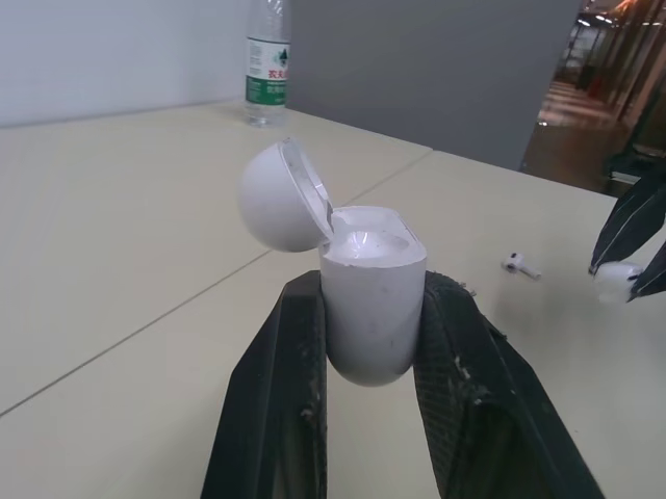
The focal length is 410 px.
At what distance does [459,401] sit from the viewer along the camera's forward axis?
0.06 meters

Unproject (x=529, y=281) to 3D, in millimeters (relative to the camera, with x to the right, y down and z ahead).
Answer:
(161, 24, 337)

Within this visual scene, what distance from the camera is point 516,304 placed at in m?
0.31

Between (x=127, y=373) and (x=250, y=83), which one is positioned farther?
(x=250, y=83)

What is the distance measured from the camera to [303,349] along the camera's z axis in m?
0.07

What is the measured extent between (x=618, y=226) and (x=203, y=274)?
0.805 ft

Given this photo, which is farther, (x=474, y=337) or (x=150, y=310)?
(x=150, y=310)

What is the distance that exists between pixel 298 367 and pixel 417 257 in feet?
0.10

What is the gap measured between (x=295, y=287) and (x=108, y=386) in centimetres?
16.9

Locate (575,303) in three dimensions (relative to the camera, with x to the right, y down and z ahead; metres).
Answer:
(0.189, 0.040, 0.318)

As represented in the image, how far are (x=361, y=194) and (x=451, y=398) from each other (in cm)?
40.3

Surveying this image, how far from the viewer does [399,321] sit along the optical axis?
0.247 feet

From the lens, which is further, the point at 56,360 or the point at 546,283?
the point at 546,283

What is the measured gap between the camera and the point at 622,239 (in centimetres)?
17.7

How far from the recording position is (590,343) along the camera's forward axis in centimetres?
27.7

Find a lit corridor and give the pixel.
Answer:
[613, 73]

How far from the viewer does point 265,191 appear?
0.07m

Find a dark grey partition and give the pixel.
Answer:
(428, 62)

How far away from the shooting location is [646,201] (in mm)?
180
